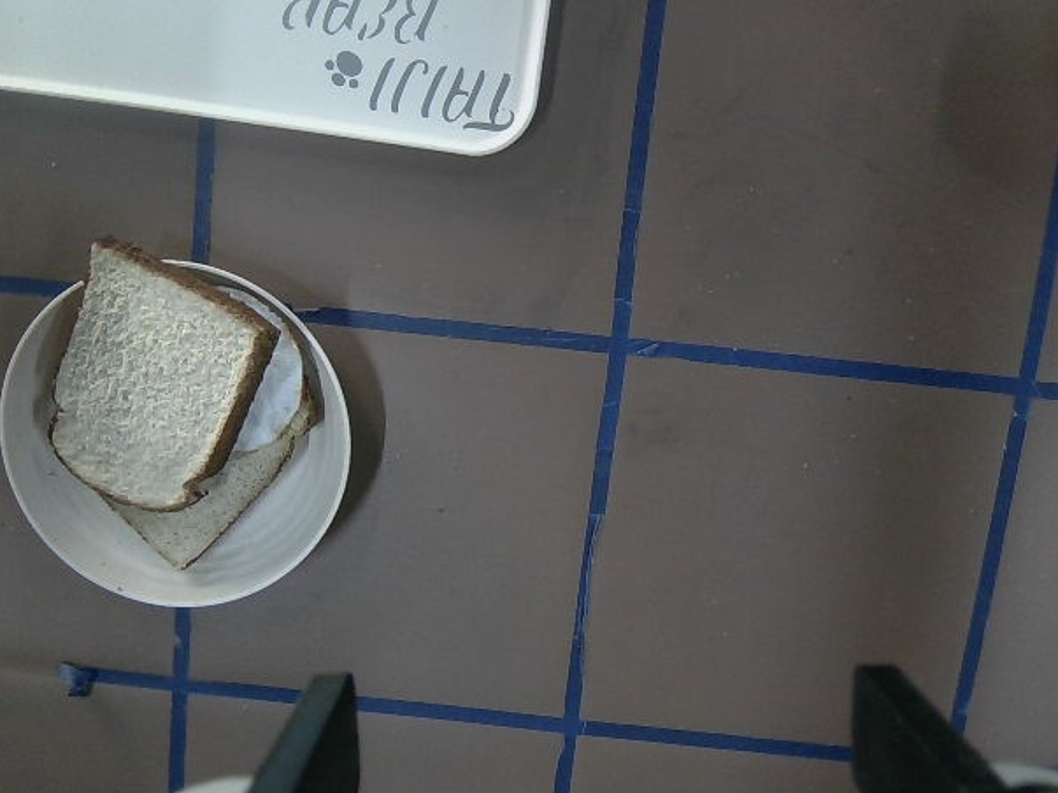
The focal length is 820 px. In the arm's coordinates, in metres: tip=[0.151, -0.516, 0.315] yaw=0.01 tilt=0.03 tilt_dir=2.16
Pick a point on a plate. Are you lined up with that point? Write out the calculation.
Plate: at (283, 525)
Going straight down, the gripper lands at: (569, 441)
Offset right in the image ~ -0.173 m
Offset up in the image ~ -0.045 m
Image right, in the arm's axes = (cos(yaw), sin(yaw)) = (cos(0.01), sin(0.01)) = (1.000, 0.010)
Image up, in the arm's axes = (-sin(yaw), cos(yaw)) = (-0.010, 1.000)
Move = offset right * image right + offset up * image up = -0.173 * (1.000, 0.010) + (-0.045) * (-0.010, 1.000) = (-0.173, -0.047) m
Goal = tip + move = (0.151, -0.516) + (-0.173, -0.047) = (-0.022, -0.563) m
Distance to move = sqrt((-0.173)**2 + (-0.047)**2) = 0.179 m
Lined up (within 0.02 m)? 0.179 >= 0.02, so no
